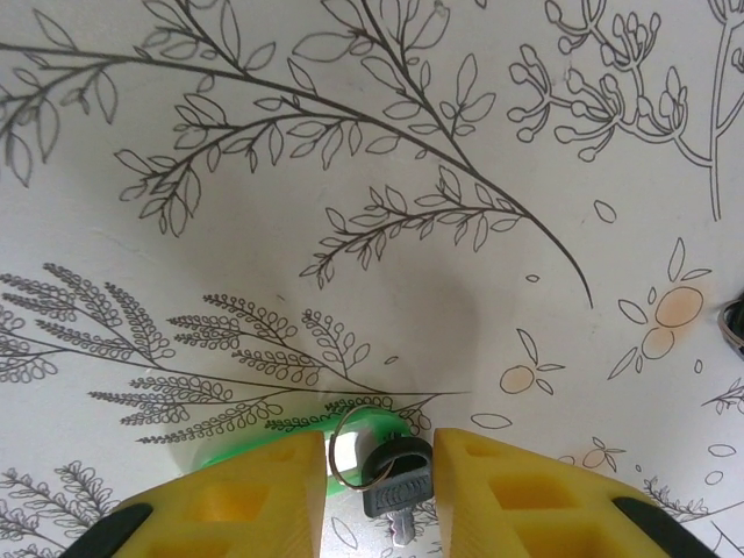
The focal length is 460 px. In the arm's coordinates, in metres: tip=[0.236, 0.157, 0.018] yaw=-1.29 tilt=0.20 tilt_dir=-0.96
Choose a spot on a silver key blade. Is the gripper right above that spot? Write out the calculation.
Silver key blade: pixel (401, 520)
Where the gripper would land: (374, 430)
Gap right in the image: about 0.006 m
Gap up in the image: about -0.032 m
Image right, in the arm's axes = (cos(yaw), sin(yaw)) = (cos(-1.29), sin(-1.29)) = (0.277, -0.961)
Image up, in the arm's axes = (-sin(yaw), cos(yaw)) = (0.961, 0.277)
Move = gap right * image right + gap up * image up = 0.006 * (0.277, -0.961) + (-0.032) * (0.961, 0.277) = (-0.029, -0.015) m
Target = tip + move = (0.236, 0.157) + (-0.029, -0.015) = (0.207, 0.142) m
Distance to move = sqrt((-0.029)^2 + (-0.015)^2) = 0.033 m
Lined up (within 0.02 m)? 0.033 >= 0.02, so no
